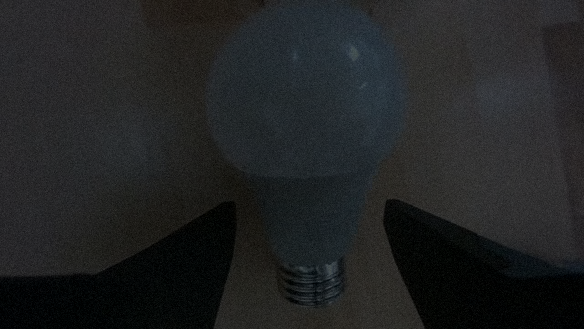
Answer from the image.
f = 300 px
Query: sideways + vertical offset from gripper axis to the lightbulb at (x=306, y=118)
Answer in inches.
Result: Move the gripper 0.3 inches to the left and 1.5 inches up.
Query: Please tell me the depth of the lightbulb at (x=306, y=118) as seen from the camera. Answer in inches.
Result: It's about 3.4 inches away.
